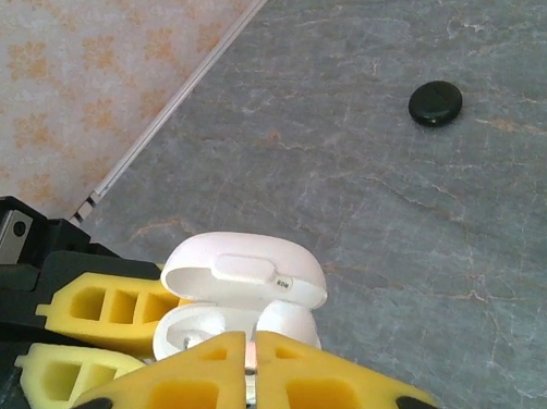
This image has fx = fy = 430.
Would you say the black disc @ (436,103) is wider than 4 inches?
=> No.
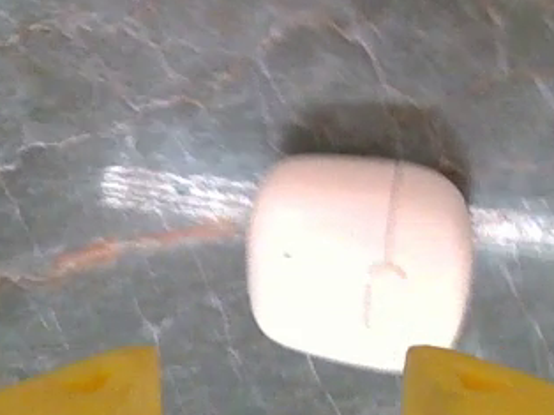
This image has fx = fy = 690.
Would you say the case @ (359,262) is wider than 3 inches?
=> No.
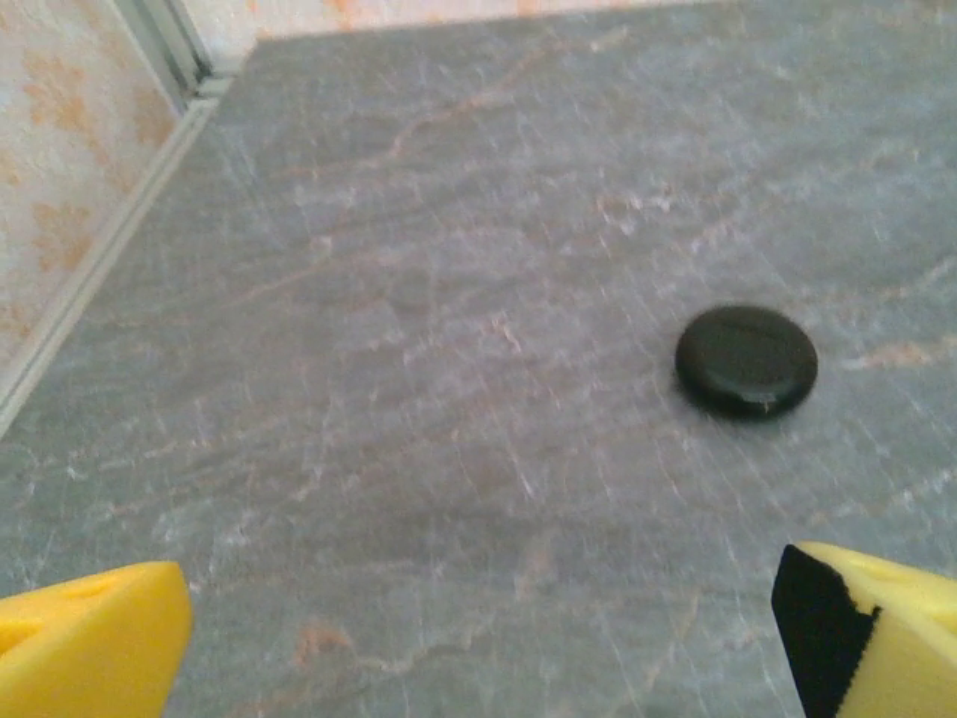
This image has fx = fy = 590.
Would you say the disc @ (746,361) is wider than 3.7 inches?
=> No.
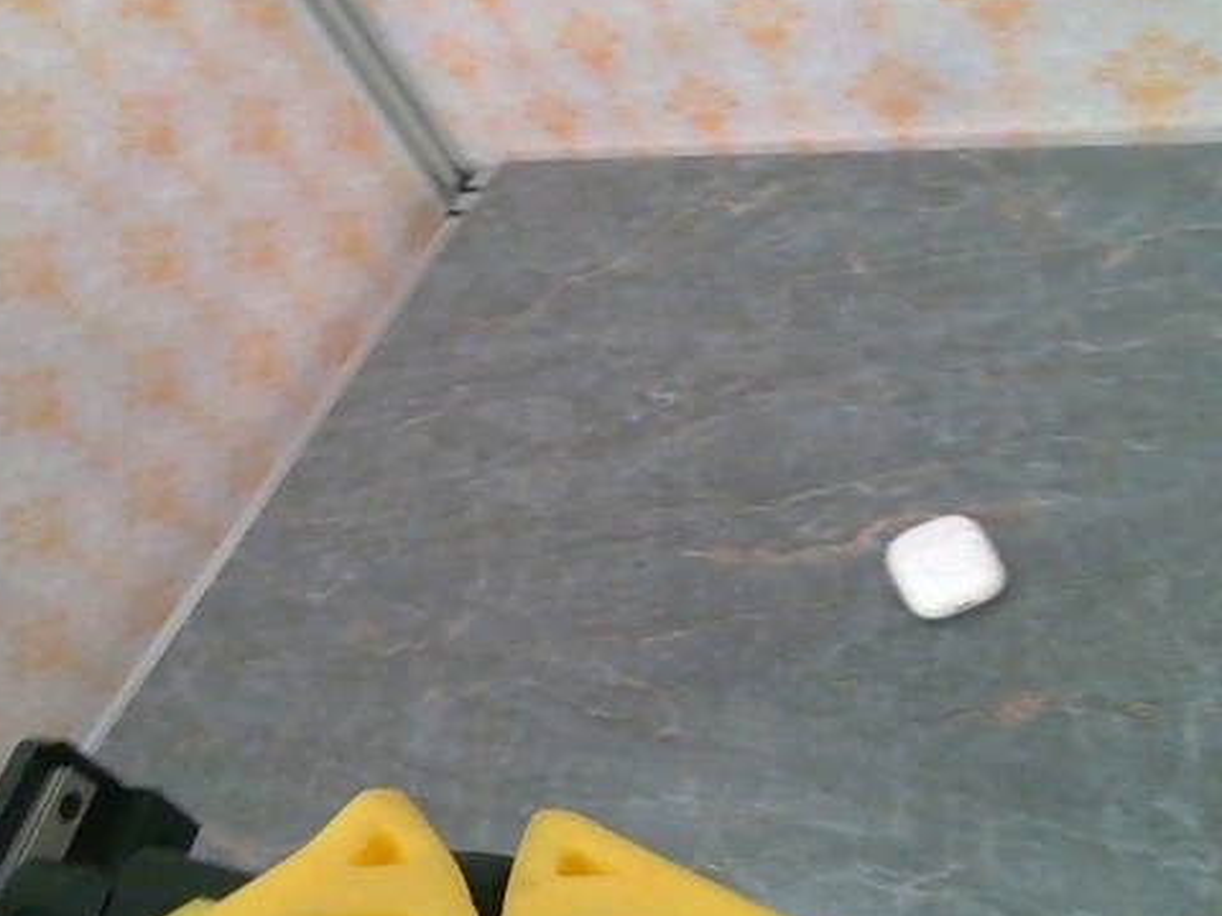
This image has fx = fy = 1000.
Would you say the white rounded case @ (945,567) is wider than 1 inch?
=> Yes.
